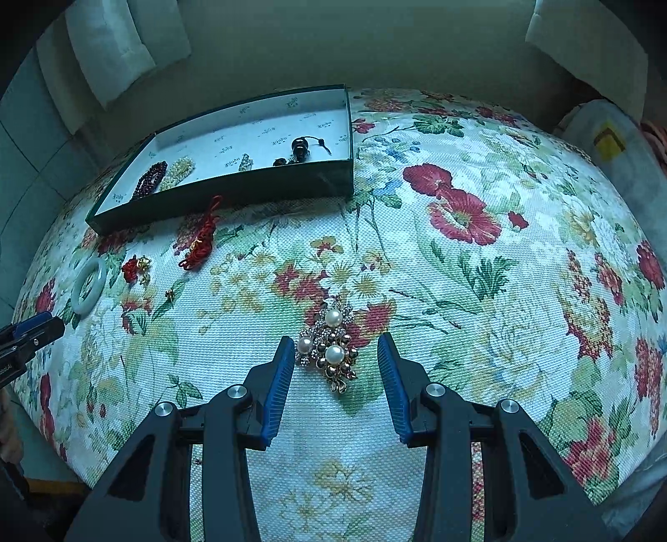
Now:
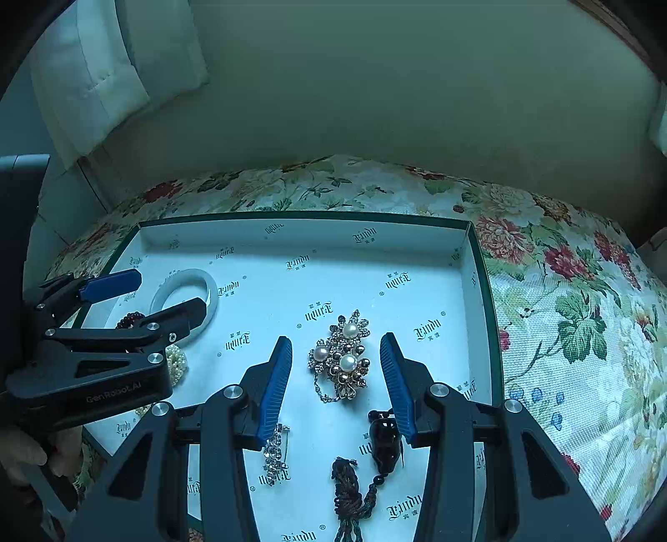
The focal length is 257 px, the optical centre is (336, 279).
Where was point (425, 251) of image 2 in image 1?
[325, 104]
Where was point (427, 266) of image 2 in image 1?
[326, 110]
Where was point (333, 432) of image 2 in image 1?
[274, 157]
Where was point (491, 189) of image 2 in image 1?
[386, 89]
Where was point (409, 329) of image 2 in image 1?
[314, 126]
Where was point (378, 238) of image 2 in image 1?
[299, 102]
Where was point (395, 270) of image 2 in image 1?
[309, 113]
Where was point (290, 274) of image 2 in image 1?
[254, 125]
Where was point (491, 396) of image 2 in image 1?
[348, 121]
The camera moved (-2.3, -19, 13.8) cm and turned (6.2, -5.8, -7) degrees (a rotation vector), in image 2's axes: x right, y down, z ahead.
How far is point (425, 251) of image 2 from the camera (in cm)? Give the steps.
Match in image 1: (325, 104)
Lens distortion: too large to triangulate
Estimated depth ≈ 18.5 cm
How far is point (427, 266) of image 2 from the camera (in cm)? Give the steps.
Match in image 1: (326, 110)
Lens distortion: too large to triangulate
Estimated depth ≈ 18.4 cm
